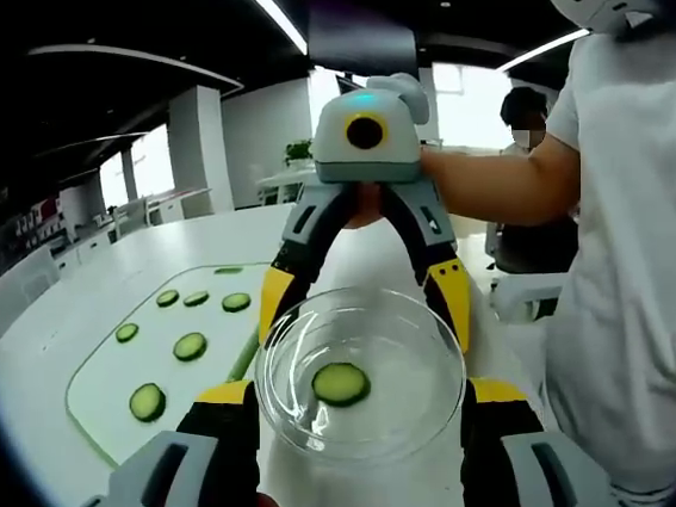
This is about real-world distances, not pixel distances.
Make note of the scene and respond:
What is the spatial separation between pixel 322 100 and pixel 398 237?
4.47 m

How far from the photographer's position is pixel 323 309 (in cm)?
15.3

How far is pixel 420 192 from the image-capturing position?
161mm

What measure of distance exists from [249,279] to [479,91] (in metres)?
5.05

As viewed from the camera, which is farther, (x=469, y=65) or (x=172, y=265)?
(x=469, y=65)

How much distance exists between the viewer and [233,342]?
179mm

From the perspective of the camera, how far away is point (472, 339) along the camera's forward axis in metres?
0.16

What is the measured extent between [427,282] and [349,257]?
0.18 m

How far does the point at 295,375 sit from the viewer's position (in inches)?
5.19

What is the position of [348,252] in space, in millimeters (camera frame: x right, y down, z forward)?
(14, -2, 335)

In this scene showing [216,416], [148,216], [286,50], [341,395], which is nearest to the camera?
[216,416]

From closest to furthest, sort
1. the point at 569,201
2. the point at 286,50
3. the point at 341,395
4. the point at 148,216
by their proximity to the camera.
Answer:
the point at 341,395 < the point at 569,201 < the point at 148,216 < the point at 286,50

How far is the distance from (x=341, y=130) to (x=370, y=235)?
252 mm

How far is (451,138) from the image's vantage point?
3.87 m

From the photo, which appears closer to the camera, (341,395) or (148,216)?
(341,395)

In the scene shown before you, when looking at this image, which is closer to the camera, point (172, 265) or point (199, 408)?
point (199, 408)

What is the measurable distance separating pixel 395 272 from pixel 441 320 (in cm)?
14.4

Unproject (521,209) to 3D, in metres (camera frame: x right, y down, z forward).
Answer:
(0.211, -0.053, 0.233)

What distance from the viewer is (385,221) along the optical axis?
1.465 feet

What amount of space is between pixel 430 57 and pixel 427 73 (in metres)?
0.33

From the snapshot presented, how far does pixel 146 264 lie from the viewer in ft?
1.34

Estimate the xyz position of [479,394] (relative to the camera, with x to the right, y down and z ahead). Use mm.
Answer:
(54, 55, 76)

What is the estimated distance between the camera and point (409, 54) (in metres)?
0.81
